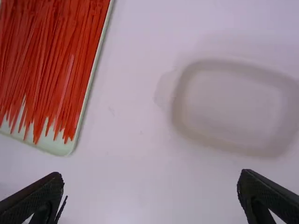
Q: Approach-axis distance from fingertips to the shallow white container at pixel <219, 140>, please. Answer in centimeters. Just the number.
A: 18.7
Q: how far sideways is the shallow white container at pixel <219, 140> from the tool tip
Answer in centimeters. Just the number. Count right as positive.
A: 11.5
